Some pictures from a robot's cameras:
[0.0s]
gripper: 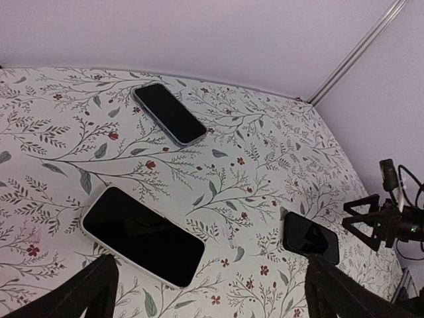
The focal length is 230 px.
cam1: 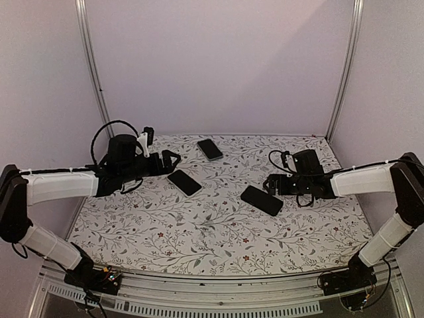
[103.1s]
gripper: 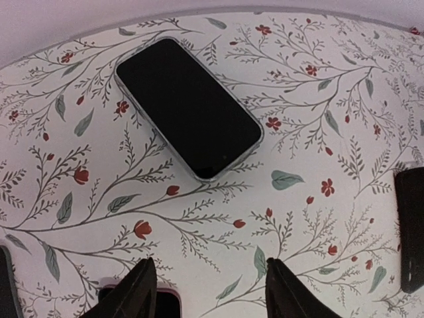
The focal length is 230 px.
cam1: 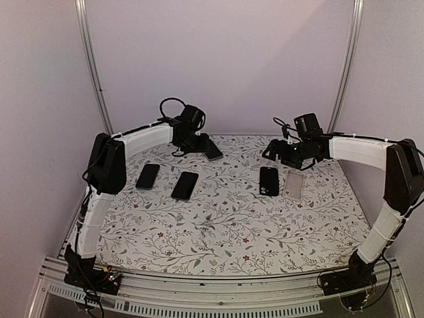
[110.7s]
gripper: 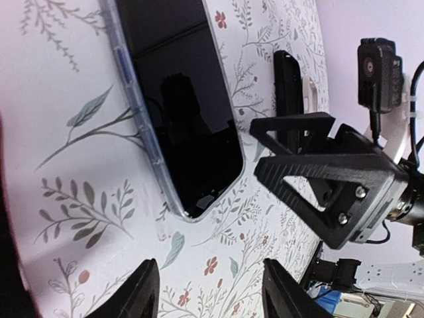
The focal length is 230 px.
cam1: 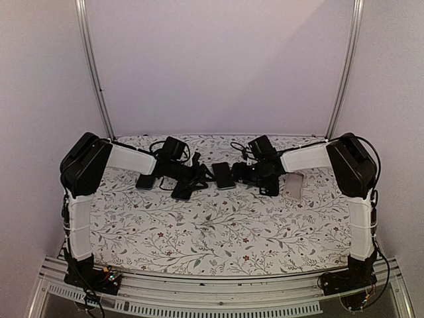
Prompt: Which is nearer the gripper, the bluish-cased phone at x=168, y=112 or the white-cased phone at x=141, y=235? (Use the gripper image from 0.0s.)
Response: the white-cased phone

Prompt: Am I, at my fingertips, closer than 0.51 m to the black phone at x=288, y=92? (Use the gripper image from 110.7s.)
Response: yes

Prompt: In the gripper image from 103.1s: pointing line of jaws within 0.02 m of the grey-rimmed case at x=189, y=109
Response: no

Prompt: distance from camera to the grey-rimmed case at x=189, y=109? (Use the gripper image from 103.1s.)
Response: 0.192 m

